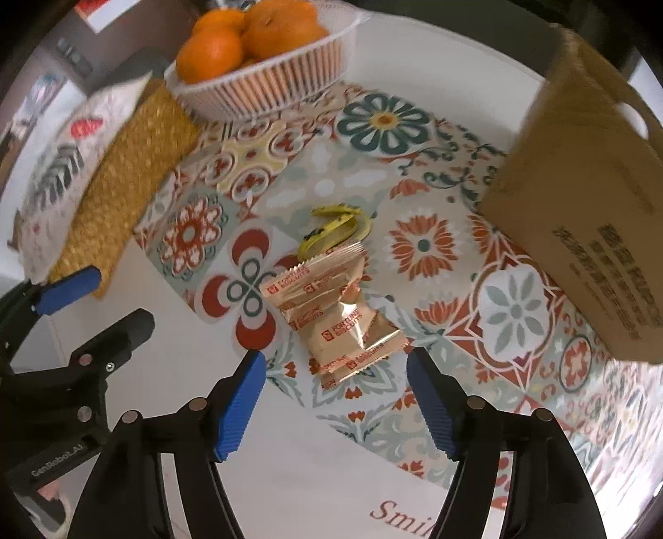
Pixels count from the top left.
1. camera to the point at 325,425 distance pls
168 mm.
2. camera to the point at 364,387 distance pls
170 mm.
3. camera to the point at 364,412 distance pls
167 mm.
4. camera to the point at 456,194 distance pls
188 mm.
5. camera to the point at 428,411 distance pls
85 mm.
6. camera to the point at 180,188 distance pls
230 mm.
